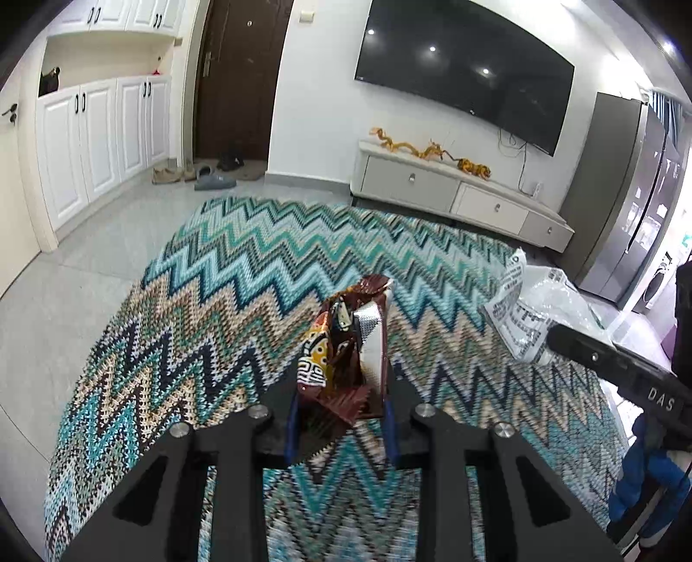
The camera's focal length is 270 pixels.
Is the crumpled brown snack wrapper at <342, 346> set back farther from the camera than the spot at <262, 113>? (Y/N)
N
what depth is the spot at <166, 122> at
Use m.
around 1.62 m
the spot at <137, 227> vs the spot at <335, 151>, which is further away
the spot at <335, 151>
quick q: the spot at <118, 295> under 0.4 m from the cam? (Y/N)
N
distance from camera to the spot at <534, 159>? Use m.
around 1.45 m
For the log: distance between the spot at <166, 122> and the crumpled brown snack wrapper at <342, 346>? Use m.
around 2.68 m
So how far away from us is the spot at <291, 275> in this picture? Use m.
around 0.28 m
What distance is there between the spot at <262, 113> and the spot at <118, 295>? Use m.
around 1.93 m
